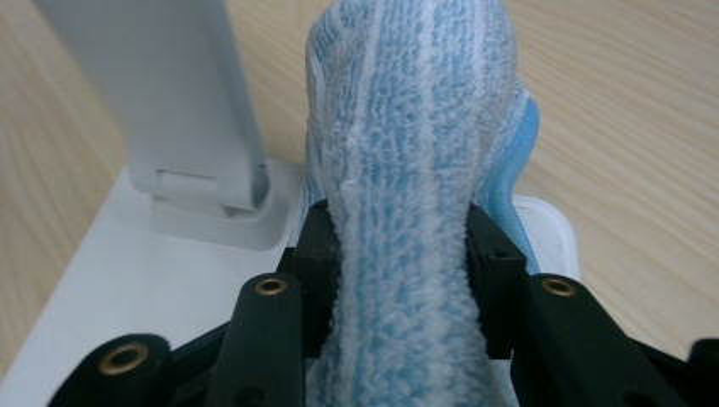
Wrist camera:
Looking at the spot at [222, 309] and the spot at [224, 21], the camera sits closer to the spot at [224, 21].
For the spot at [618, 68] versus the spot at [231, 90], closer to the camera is the spot at [231, 90].
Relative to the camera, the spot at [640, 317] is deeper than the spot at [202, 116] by 0.04 metres.
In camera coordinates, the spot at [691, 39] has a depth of 0.22 metres.
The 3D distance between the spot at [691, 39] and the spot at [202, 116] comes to 0.28 metres.
